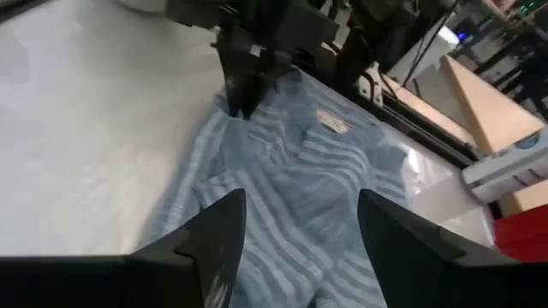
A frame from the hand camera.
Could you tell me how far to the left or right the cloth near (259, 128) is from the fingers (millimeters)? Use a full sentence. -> The horizontal offset in the image from the tool tip to the cloth near (259, 128) is 29 millimetres to the left.
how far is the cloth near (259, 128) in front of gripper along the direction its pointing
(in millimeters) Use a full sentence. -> The cloth near (259, 128) lies ahead of the gripper tips, along the gripper axis, by 200 millimetres.
